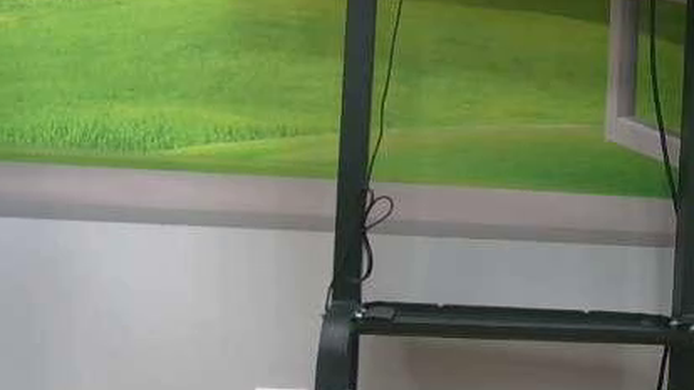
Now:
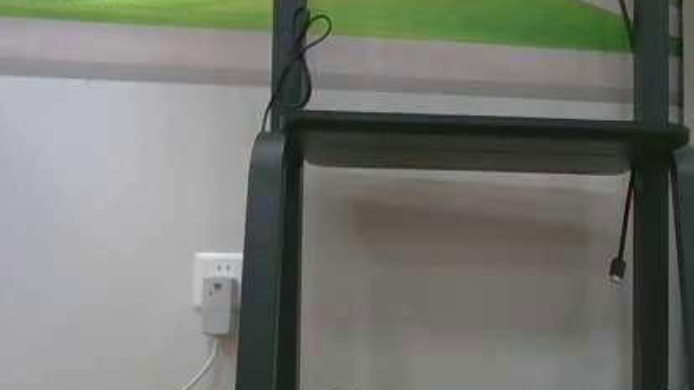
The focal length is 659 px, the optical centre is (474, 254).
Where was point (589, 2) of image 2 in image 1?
[634, 149]
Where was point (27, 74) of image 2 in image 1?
[106, 220]
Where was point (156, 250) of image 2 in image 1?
[220, 384]
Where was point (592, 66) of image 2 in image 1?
[635, 211]
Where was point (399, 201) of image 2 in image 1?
[446, 341]
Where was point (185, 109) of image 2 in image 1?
[249, 253]
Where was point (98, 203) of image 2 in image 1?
[168, 340]
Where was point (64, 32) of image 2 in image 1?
[140, 180]
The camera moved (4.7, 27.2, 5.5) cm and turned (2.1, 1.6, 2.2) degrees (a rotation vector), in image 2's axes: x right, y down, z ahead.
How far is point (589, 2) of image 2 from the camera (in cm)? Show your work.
Same point in image 1: (634, 149)
Lens distortion: small
With the camera's turn undone = (634, 149) rotated by (-2.1, -1.6, -2.2) degrees = (610, 169)
Disparity in y = 169 − 2 = 167 px
Pixels from centre = 169 − 254 = -85 px
Depth = (focal length × move down − pixels from centre × move ahead) / disparity = (659 × 27.2 − (-85) × 5.5) / 167 = (17924.8 − (-467.5)) / 167 = 18392.3 / 167 = 110.1 cm
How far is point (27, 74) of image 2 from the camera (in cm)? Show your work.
Same point in image 1: (106, 220)
Lens distortion: small
With the camera's turn undone = (106, 220) rotated by (-2.1, -1.6, -2.2) degrees = (81, 259)
Disparity in y = 259 − 74 = 185 px
Pixels from centre = 259 − 254 = 5 px
Depth = (focal length × move down − pixels from centre × move ahead) / disparity = (659 × 27.2 − 5 × 5.5) / 185 = (17924.8 − 27.5) / 185 = 17897.3 / 185 = 96.7 cm
